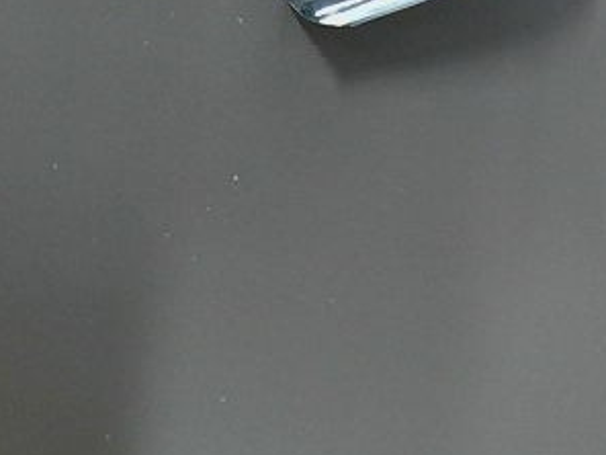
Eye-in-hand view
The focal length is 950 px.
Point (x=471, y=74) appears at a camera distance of 14.9 in.
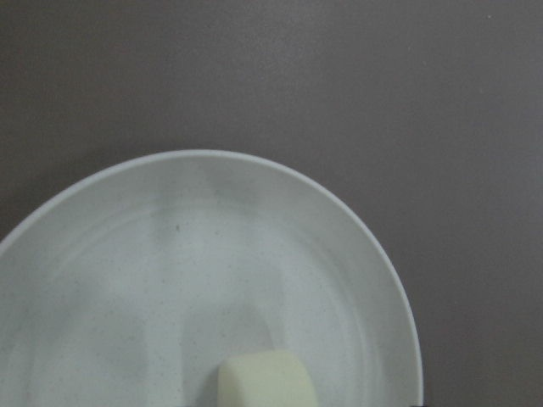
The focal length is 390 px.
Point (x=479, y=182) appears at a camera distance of 10.4 in.
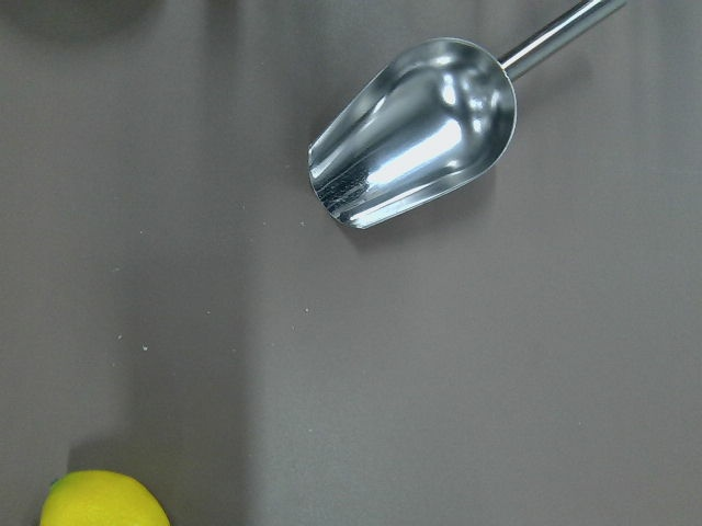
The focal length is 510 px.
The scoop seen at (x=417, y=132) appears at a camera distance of 13.8 in.
